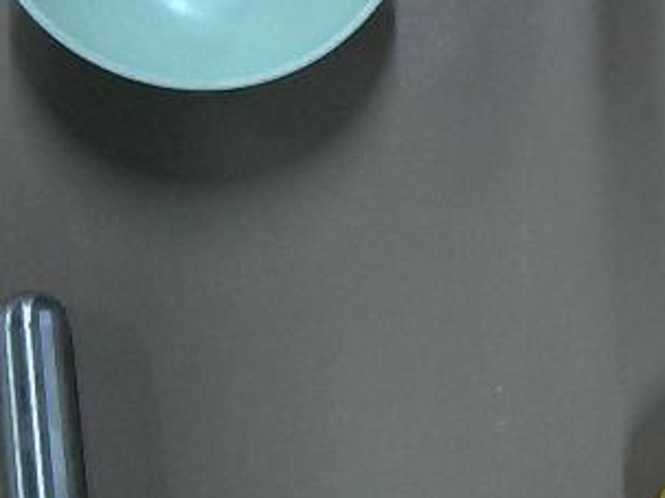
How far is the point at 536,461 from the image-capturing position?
0.366m

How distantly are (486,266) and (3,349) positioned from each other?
0.166m

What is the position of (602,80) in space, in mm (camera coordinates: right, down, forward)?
(101, -64, 371)

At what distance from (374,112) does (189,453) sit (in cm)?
13.7

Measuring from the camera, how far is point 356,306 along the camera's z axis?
368 millimetres

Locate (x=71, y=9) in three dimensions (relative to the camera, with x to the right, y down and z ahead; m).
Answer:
(-0.084, -0.078, 0.339)

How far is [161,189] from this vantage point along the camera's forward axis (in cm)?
37.0

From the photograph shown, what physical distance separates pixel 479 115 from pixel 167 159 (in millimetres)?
114

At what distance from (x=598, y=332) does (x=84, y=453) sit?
186mm

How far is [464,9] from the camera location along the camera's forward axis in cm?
37.2

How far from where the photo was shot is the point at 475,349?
0.367 meters

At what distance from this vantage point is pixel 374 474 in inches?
14.40

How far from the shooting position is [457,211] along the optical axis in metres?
0.369

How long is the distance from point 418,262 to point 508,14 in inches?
3.90

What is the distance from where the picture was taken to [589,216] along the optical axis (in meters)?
0.369

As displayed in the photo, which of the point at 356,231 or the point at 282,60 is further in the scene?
the point at 356,231

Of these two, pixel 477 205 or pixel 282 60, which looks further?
pixel 477 205

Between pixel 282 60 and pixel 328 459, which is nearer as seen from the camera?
pixel 282 60

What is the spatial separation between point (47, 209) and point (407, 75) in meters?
0.136

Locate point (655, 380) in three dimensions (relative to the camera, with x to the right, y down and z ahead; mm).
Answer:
(119, 49, 367)

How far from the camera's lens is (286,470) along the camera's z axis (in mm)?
366
